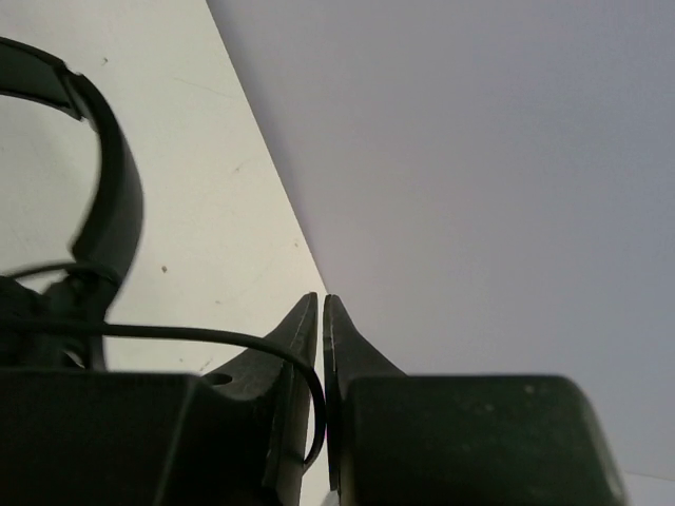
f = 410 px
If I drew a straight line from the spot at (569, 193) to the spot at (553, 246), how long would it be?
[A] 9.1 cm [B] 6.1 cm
[B]
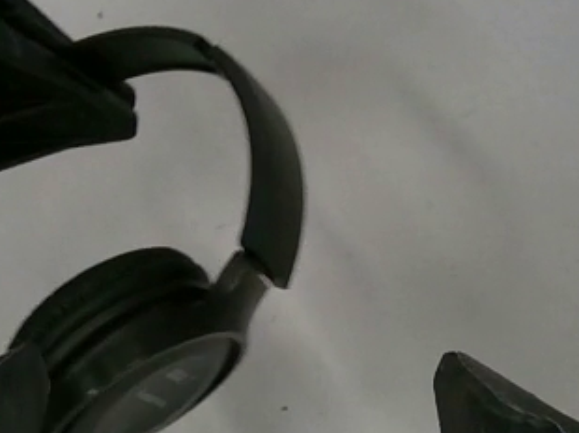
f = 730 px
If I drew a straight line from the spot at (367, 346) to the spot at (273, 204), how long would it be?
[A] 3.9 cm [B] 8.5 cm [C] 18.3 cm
[C]
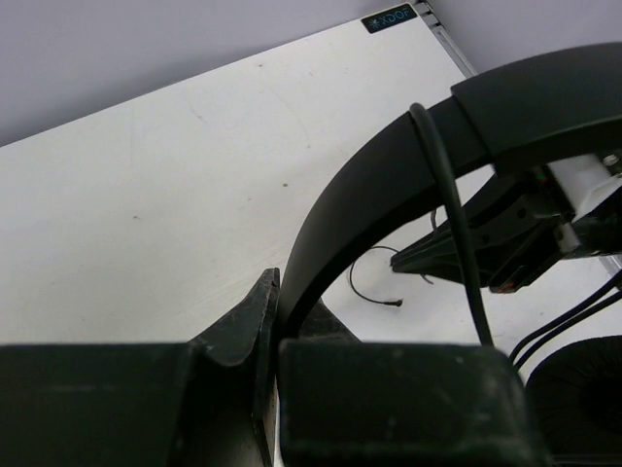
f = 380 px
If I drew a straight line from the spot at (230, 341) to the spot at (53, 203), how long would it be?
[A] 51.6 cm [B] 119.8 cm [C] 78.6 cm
[A]
